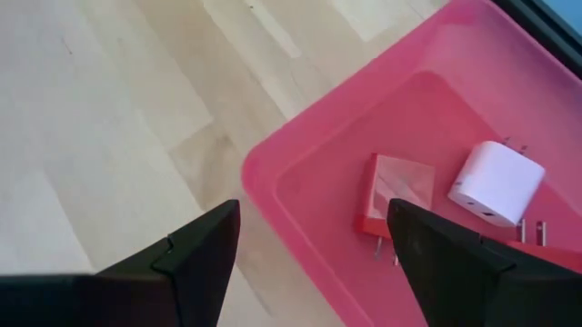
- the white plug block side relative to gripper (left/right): Right.
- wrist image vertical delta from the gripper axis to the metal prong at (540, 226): 58 millimetres down.
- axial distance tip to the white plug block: 80 millimetres.
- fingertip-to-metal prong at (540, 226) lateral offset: 165 millimetres right.
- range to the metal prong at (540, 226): 205 millimetres.
